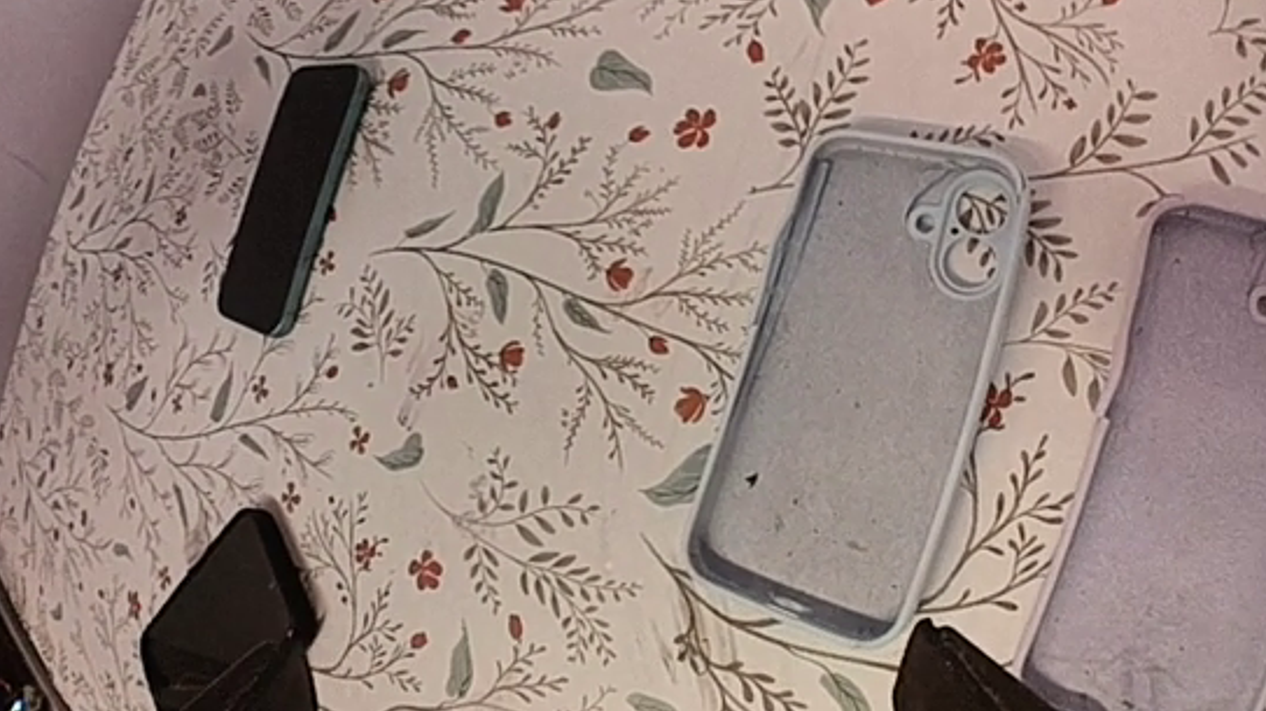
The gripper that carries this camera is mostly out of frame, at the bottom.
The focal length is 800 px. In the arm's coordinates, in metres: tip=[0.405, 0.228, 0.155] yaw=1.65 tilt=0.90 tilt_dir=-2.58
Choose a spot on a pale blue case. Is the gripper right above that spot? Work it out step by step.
Pale blue case: at (856, 378)
Spot straight below the gripper: (853, 594)
Error right in the picture ~ 0.006 m
Error up in the picture ~ 0.064 m
Picture right, in the arm's axes = (cos(yaw), sin(yaw)) = (cos(1.65), sin(1.65)) = (-0.079, 0.997)
Picture up, in the arm's axes = (-sin(yaw), cos(yaw)) = (-0.997, -0.079)
Move = error right * picture right + error up * picture up = 0.006 * (-0.079, 0.997) + 0.064 * (-0.997, -0.079) = (-0.064, 0.001) m
Goal = tip + move = (0.405, 0.228) + (-0.064, 0.001) = (0.341, 0.229) m
Length of the move = sqrt((-0.064)**2 + 0.001**2) = 0.064 m
Lined up (within 0.02 m)? 0.064 >= 0.02, so no
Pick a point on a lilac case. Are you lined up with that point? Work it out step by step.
Lilac case: at (1199, 474)
Spot straight below the gripper: (853, 594)
Error right in the picture ~ 0.105 m
Error up in the picture ~ 0.021 m
Picture right, in the arm's axes = (cos(yaw), sin(yaw)) = (cos(1.65), sin(1.65)) = (-0.079, 0.997)
Picture up, in the arm's axes = (-sin(yaw), cos(yaw)) = (-0.997, -0.079)
Move = error right * picture right + error up * picture up = 0.105 * (-0.079, 0.997) + 0.021 * (-0.997, -0.079) = (-0.029, 0.103) m
Goal = tip + move = (0.405, 0.228) + (-0.029, 0.103) = (0.376, 0.331) m
Length of the move = sqrt((-0.029)**2 + 0.103**2) = 0.107 m
Lined up (within 0.02 m)? 0.107 >= 0.02, so no
